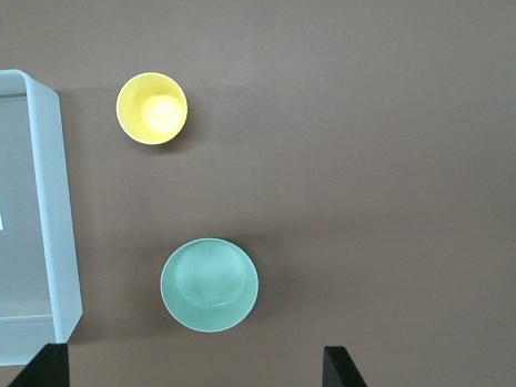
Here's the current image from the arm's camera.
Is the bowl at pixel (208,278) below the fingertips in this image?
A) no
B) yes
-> A
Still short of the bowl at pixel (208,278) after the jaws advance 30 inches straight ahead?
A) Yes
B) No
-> B
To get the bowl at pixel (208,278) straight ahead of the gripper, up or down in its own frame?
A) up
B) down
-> B
